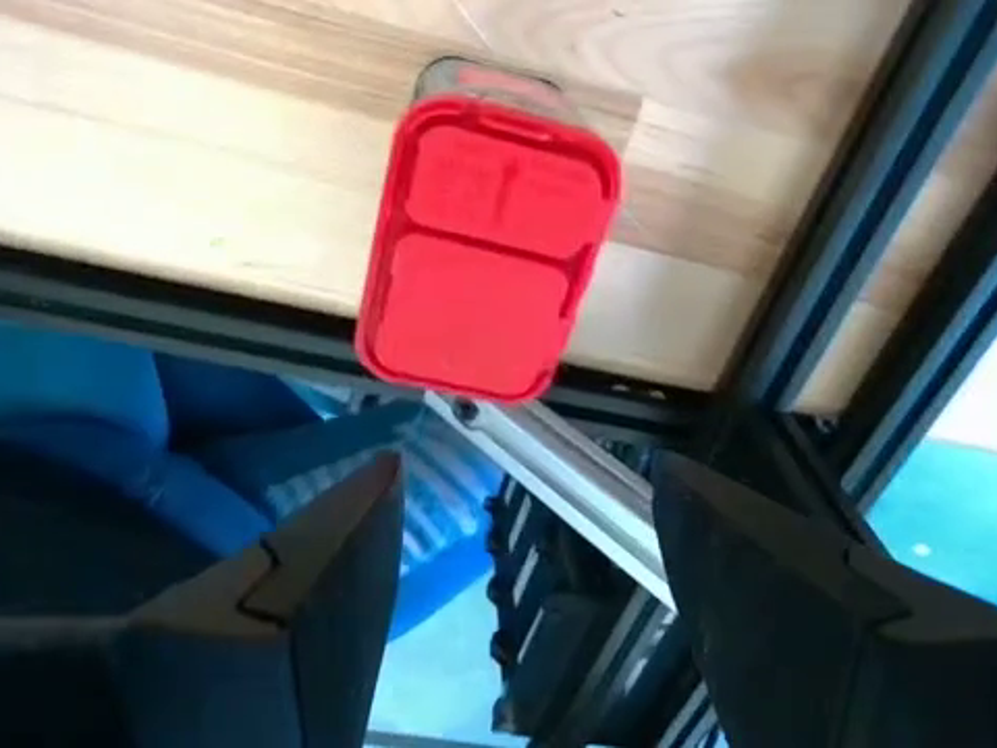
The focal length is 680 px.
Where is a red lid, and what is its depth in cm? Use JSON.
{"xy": [501, 188], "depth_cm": 13.7}
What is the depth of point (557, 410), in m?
0.258
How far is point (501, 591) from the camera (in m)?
0.439
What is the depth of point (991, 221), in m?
0.215
